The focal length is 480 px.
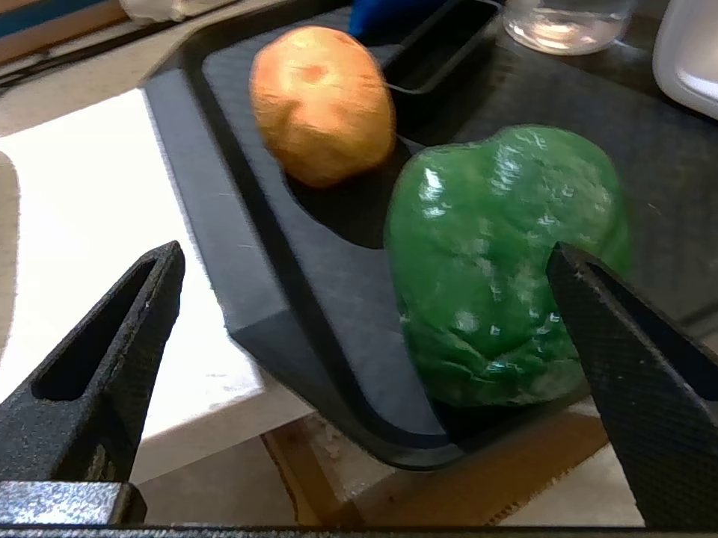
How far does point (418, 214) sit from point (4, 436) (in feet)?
0.382

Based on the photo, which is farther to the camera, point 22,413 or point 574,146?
point 574,146

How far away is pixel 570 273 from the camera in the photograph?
112 millimetres

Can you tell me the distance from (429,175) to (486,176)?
17 mm

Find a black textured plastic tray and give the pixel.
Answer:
[268,247]

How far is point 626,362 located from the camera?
0.297 feet

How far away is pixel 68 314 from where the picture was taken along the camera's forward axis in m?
0.210

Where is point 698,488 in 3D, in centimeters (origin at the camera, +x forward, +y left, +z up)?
(7.3, -5.0, -3.2)

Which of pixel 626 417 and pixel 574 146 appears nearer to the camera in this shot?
pixel 626 417

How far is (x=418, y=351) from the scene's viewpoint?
0.151 m

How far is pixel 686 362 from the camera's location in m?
0.084

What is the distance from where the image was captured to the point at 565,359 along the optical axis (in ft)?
0.442

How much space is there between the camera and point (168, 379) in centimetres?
18.5

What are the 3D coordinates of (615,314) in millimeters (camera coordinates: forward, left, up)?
(95, -49, -9)

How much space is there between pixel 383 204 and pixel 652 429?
6.41 inches

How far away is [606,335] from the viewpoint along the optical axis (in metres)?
0.097

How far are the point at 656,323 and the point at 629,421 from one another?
19 mm
